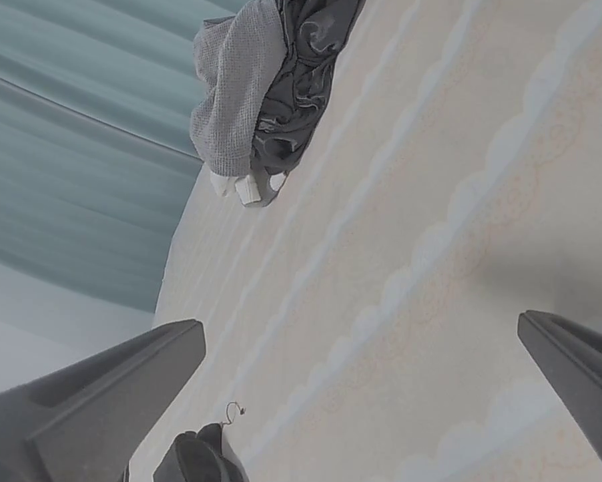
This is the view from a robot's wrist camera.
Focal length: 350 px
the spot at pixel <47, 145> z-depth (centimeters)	168
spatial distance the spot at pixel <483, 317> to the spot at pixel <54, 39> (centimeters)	194
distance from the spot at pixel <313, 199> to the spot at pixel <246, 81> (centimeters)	14
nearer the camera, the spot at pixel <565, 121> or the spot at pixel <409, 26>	spot at pixel <565, 121>
